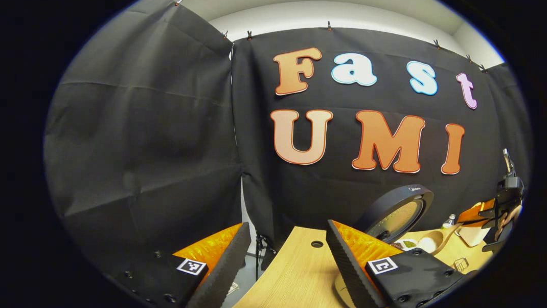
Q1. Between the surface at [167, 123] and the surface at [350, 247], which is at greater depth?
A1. The surface at [167, 123].

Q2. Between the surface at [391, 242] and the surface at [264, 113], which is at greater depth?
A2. The surface at [264, 113].

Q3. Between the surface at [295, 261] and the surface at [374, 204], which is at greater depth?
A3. The surface at [295, 261].

